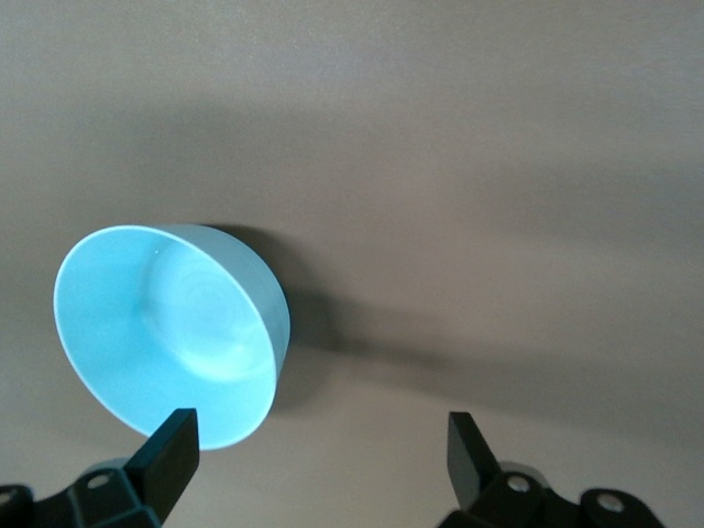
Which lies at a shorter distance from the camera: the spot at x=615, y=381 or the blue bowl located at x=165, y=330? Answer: spot at x=615, y=381
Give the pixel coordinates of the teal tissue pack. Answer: Not found.
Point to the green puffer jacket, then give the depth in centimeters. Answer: Not found.
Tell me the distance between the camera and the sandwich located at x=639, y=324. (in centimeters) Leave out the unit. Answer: Not visible.
